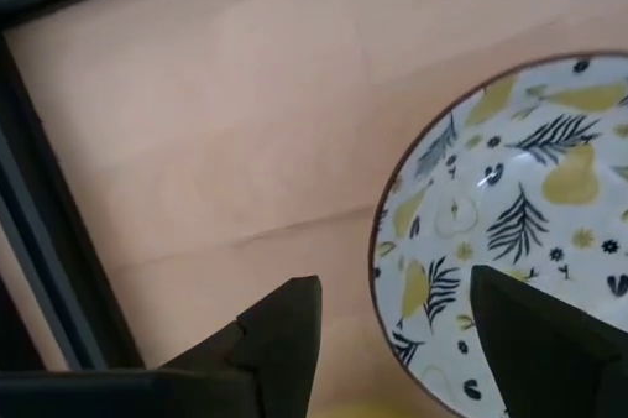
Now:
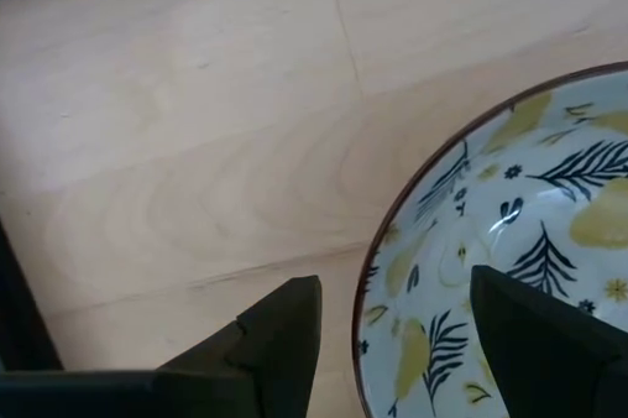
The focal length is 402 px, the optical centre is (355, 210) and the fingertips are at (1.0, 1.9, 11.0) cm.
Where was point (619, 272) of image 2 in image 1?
[583, 224]
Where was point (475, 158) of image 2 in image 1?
[461, 130]
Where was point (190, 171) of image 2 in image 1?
[227, 148]
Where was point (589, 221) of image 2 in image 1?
[557, 182]
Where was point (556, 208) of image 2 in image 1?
[530, 170]
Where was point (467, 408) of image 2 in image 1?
[459, 333]
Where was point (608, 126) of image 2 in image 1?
[564, 103]
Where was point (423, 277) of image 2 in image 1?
[423, 228]
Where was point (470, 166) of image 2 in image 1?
[457, 136]
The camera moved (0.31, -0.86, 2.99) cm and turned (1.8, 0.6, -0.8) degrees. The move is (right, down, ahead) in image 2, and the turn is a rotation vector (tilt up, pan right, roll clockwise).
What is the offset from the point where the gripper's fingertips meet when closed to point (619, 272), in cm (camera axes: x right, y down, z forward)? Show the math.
Same point in image 1: (583, 224)
Lens distortion: small
With the camera's turn undone = (583, 224) rotated by (-1.8, -0.6, 0.8) degrees = (578, 240)
Parallax in x = 578 − 619 = -41 px
Pixels from centre = 578 − 355 = 223 px
Depth = (focal length × move right − pixels from centre × move ahead) / parallax = (402 × 0.31 − 223 × 2.99) / (-41) = (124.62 − 666.77) / (-41) = -542.15 / (-41) = 13.2 cm
Right of the camera = (x − centre x) × depth / focal length = (619 − 355) × 13.2 / 402 = 8.7 cm
Down from the camera = (y − centre y) × depth / focal length = (272 − 210) × 13.2 / 402 = 2.0 cm
From the fingertips = (right, down, depth) − fingertips = (8.7, 2.0, 13.2) − (1.0, 1.9, 11.0) = (7.7, 0.1, 2.2) cm
Between the fingers? no
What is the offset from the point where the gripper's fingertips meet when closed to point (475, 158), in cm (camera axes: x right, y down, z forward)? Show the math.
Same point in image 1: (461, 130)
Lens distortion: small
With the camera's turn undone = (461, 130) rotated by (-1.8, -0.6, 0.8) degrees = (457, 145)
Parallax in x = 457 − 475 = -18 px
Pixels from centre = 457 − 355 = 102 px
Depth = (focal length × move right − pixels from centre × move ahead) / parallax = (402 × 0.31 − 102 × 2.99) / (-18) = (124.62 − 304.98) / (-18) = -180.36 / (-18) = 10.0 cm
Right of the camera = (x − centre x) × depth / focal length = (475 − 355) × 10.0 / 402 = 3.0 cm
Down from the camera = (y − centre y) × depth / focal length = (158 − 210) × 10.0 / 402 = -1.3 cm
From the fingertips = (right, down, depth) − fingertips = (3.0, -1.3, 10.0) − (1.0, 1.9, 11.0) = (2.0, -3.2, -1.0) cm
Between the fingers? no
